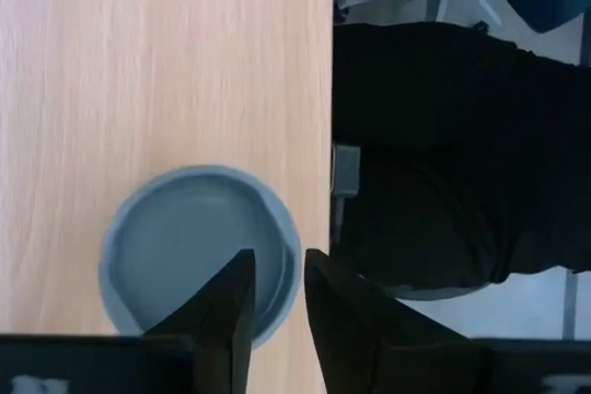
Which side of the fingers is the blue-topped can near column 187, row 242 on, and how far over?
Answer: Should be 3.1 centimetres left.
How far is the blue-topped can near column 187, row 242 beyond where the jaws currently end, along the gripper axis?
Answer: 1.9 centimetres ahead.
